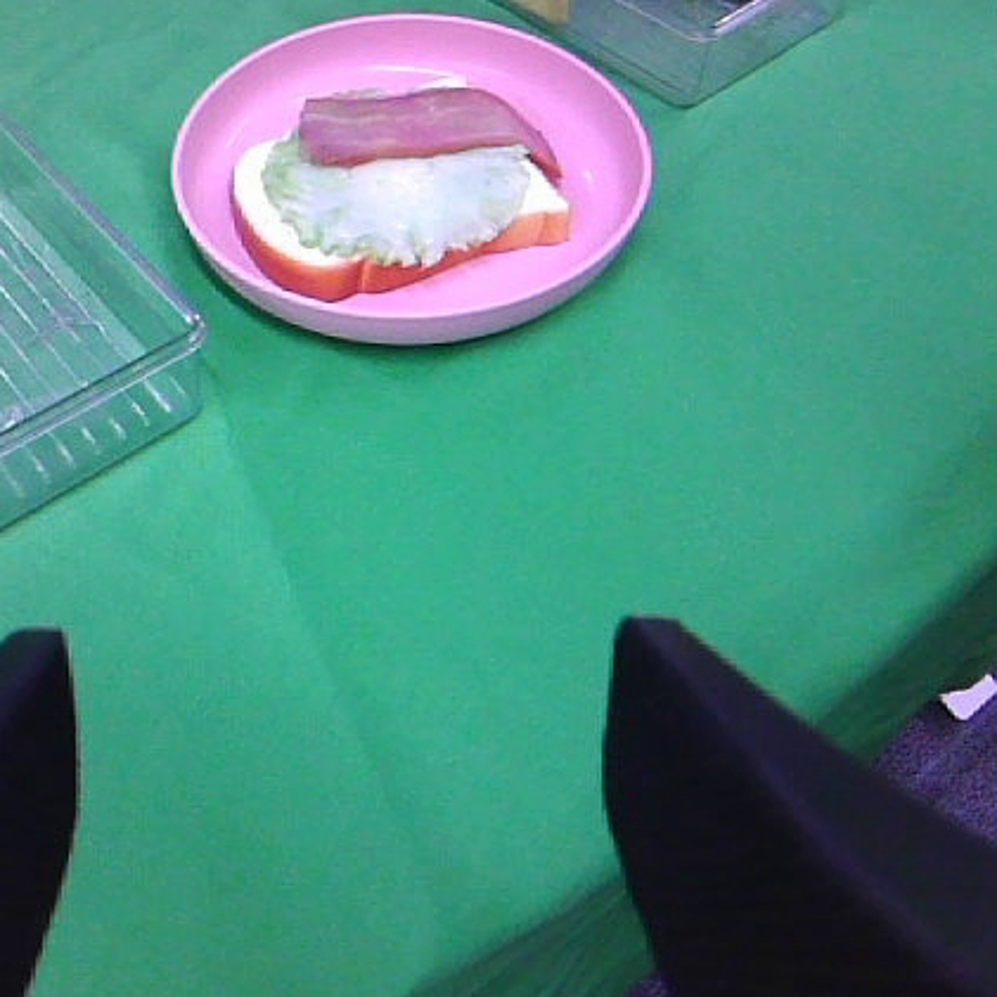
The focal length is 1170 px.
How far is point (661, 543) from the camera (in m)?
0.42
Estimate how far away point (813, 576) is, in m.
0.41
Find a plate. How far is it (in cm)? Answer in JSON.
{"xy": [394, 53], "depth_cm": 58.6}
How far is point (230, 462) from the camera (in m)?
0.45
